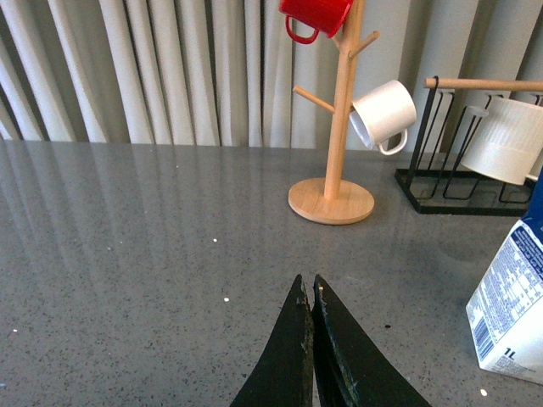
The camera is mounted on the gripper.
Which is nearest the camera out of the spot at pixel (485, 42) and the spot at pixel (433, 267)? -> the spot at pixel (433, 267)
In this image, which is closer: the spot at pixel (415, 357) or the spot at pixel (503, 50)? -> the spot at pixel (415, 357)
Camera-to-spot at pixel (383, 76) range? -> 61.9 centimetres
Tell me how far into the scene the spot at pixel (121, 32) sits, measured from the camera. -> 59.0 centimetres
